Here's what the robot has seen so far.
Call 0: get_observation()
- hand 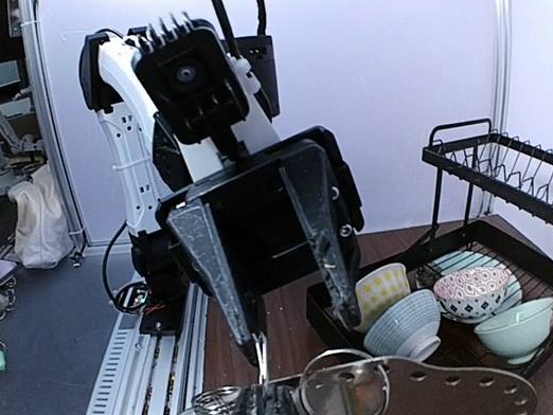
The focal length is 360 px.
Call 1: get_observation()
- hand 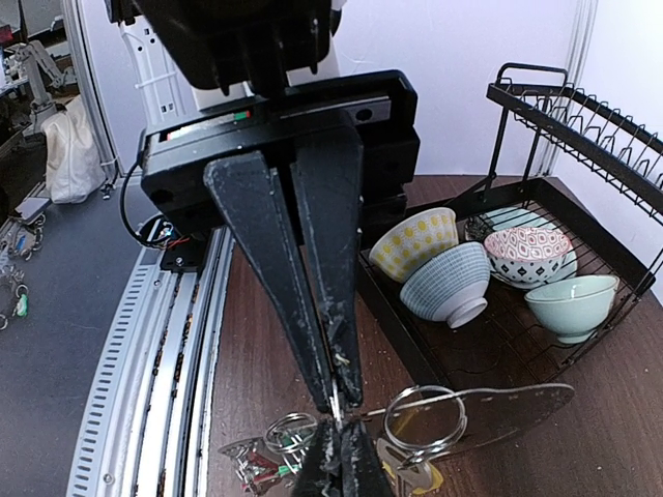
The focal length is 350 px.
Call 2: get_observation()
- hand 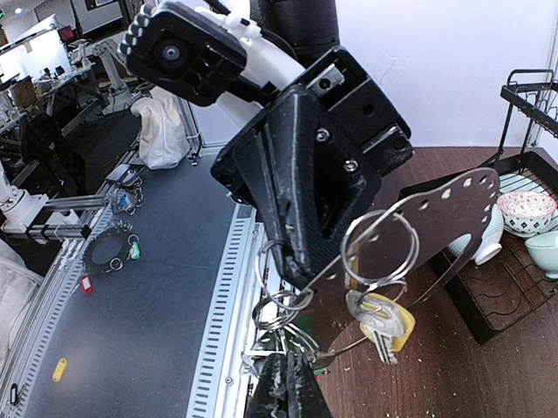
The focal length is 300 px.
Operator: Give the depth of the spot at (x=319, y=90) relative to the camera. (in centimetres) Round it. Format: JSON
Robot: {"result_cm": 14}
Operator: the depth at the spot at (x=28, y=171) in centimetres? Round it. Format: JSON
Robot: {"result_cm": 240}
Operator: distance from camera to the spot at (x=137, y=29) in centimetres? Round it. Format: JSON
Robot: {"result_cm": 9}
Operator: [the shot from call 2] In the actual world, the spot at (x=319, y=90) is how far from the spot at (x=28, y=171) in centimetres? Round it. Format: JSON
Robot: {"result_cm": 362}
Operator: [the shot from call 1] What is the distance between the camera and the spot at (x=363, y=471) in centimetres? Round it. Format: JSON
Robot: {"result_cm": 6}
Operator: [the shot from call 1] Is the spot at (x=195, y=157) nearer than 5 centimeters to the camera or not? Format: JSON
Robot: {"result": false}
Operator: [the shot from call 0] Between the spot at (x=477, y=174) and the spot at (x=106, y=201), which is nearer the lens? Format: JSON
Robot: {"result": "spot at (x=477, y=174)"}
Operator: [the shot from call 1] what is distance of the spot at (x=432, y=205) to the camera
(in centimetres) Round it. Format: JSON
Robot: {"result_cm": 47}
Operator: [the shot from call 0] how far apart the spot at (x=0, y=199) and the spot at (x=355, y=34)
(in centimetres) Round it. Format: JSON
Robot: {"result_cm": 126}
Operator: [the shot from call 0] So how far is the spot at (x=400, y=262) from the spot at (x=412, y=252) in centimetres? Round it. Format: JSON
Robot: {"result_cm": 3}
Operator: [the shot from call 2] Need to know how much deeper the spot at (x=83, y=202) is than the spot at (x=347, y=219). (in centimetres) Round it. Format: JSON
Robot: {"result_cm": 58}
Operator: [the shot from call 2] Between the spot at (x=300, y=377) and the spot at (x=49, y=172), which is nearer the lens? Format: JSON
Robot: {"result": "spot at (x=300, y=377)"}
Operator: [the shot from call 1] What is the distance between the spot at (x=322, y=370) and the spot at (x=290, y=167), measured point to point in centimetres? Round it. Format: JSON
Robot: {"result_cm": 6}
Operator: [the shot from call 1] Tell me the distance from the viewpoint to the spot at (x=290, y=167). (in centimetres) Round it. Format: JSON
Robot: {"result_cm": 10}
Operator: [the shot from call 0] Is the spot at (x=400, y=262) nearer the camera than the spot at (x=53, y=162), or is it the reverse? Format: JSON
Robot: {"result": "spot at (x=400, y=262)"}
